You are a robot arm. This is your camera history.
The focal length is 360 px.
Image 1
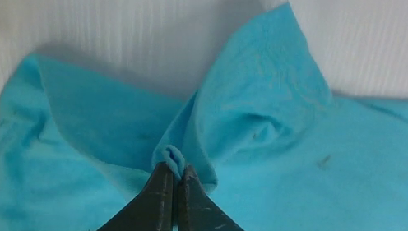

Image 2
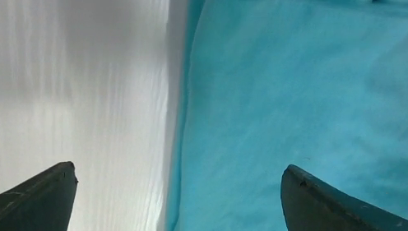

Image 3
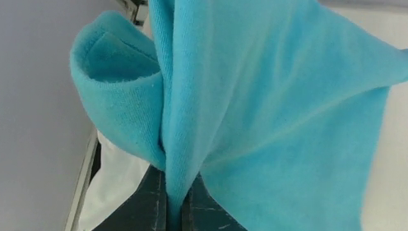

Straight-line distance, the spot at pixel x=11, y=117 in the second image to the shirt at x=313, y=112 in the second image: 17.6 centimetres.
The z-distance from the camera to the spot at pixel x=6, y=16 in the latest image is 34.9 centimetres.
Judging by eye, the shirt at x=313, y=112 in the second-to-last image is 23.2 centimetres from the camera.
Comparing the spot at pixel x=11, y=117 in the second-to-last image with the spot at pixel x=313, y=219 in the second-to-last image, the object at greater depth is the spot at pixel x=11, y=117 in the second-to-last image.
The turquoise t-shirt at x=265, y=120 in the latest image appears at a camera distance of 17.5 centimetres.
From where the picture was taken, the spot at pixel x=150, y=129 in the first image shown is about 21.6 centimetres away.
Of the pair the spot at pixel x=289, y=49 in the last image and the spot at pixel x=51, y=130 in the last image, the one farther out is the spot at pixel x=51, y=130 in the last image.
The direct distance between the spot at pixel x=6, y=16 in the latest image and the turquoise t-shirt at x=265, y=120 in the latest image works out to 30.8 centimetres.
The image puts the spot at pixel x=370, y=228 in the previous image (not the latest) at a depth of 8.5 centimetres.
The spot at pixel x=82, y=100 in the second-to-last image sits 17.2 centimetres from the camera.
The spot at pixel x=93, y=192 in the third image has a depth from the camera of 33.5 centimetres.
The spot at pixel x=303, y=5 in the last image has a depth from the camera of 18.4 centimetres.
